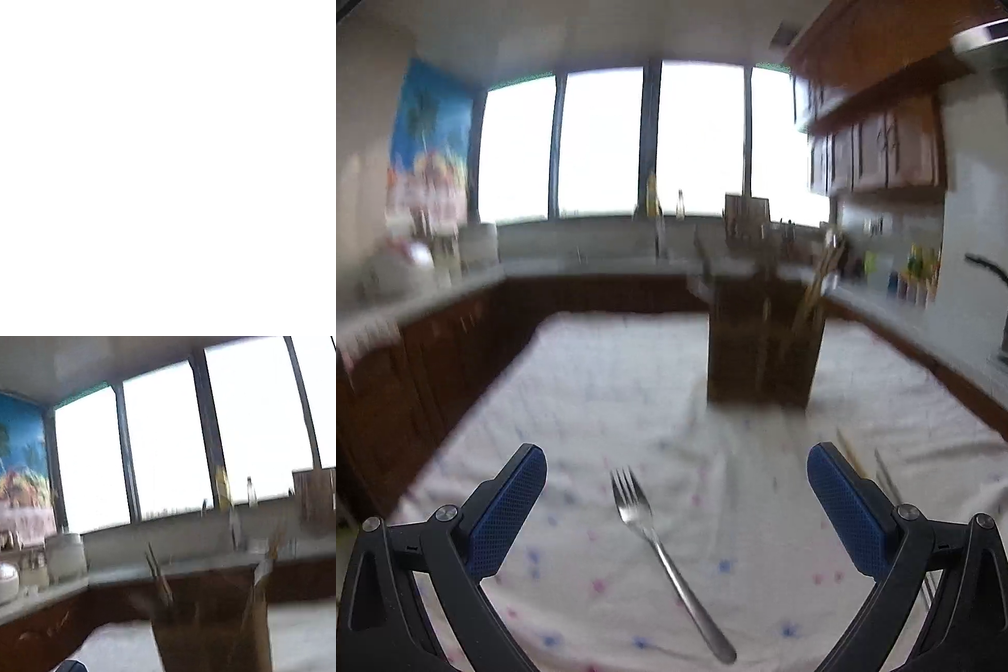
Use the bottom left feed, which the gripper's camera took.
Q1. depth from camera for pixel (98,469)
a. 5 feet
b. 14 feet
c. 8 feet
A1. c

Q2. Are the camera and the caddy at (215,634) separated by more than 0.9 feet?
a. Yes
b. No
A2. a

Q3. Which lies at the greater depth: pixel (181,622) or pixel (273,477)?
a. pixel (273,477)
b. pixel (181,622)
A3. a

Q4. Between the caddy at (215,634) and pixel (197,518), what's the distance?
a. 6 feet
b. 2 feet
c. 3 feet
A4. a

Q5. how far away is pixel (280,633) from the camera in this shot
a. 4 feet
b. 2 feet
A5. b

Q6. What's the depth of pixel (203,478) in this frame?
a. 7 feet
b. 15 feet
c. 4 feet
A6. a

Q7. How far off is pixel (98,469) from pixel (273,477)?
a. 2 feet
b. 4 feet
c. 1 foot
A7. b

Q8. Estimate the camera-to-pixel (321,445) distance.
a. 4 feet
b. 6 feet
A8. b

